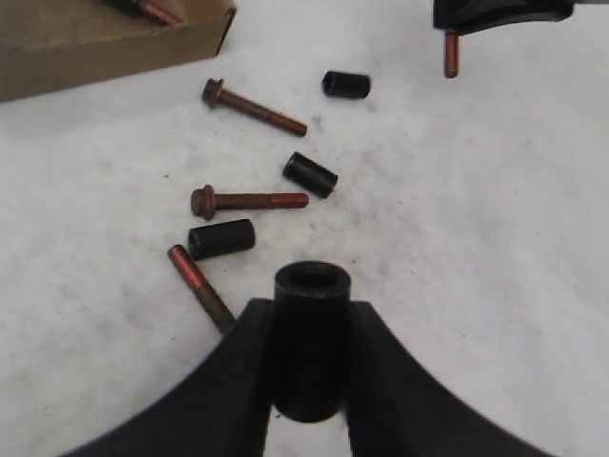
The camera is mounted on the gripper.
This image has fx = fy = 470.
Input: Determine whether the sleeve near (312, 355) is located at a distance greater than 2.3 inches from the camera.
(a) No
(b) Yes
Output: b
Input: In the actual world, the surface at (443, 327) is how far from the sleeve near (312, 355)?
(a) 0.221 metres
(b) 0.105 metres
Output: a
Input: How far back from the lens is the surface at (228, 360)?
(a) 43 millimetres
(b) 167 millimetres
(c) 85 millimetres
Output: c
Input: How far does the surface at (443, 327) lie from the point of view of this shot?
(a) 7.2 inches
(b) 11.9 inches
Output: b
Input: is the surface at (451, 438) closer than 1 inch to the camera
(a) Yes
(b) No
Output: b
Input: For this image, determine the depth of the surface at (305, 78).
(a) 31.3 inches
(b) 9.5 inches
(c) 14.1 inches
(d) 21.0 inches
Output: c
